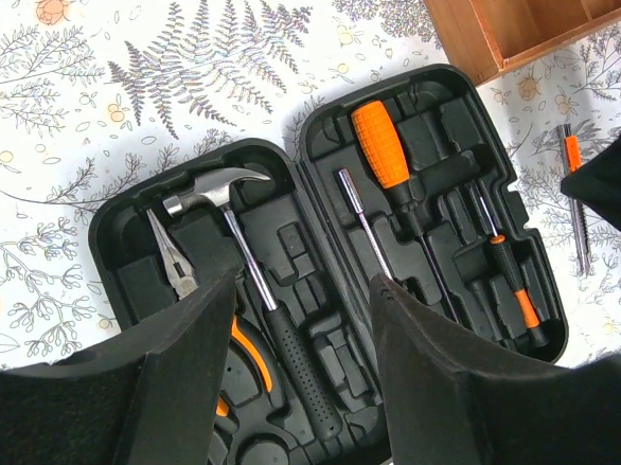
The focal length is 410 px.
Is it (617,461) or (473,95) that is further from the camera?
(473,95)

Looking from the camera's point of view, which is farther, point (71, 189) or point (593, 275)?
point (593, 275)

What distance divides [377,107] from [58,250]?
24.5 centimetres

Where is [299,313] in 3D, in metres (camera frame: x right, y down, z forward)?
(-0.008, 0.058, 0.297)

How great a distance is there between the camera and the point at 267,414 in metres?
0.29

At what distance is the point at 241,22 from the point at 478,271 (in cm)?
26.4

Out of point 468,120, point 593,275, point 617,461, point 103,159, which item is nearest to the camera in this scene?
point 617,461

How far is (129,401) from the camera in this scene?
0.07 m

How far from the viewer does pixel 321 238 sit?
0.28 m

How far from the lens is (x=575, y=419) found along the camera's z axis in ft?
0.14

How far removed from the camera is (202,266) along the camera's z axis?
0.906 ft

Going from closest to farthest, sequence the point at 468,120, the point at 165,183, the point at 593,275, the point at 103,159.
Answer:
the point at 165,183 → the point at 103,159 → the point at 468,120 → the point at 593,275

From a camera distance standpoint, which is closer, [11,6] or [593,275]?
[11,6]

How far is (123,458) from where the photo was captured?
2.63 inches

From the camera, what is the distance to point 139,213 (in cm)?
28.1

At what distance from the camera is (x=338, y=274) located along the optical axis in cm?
28.9

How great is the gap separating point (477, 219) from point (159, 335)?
0.28m

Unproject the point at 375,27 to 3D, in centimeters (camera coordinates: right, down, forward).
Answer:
(5.2, -16.3, 32.4)

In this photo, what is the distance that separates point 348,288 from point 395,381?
0.18m

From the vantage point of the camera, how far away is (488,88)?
0.34 meters

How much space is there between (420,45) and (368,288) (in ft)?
0.66

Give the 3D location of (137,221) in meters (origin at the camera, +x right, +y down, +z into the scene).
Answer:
(-0.119, -0.007, 0.282)

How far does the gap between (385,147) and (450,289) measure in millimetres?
117
